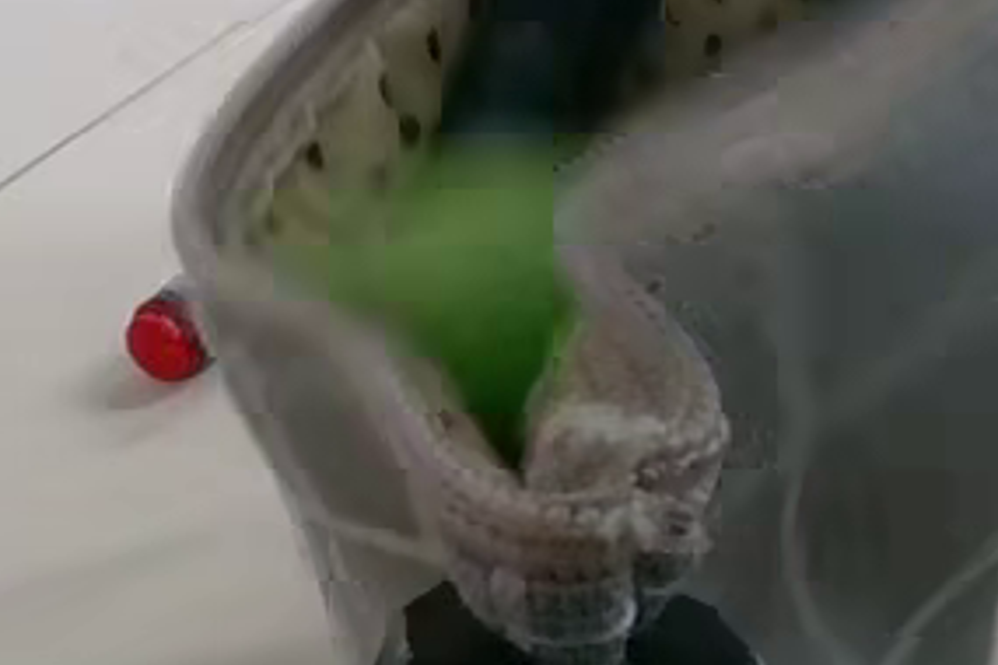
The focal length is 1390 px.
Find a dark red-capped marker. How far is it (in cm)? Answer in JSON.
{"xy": [166, 341], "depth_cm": 29.0}
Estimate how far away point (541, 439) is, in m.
0.075
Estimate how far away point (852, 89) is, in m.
0.101
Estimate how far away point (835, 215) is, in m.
0.104
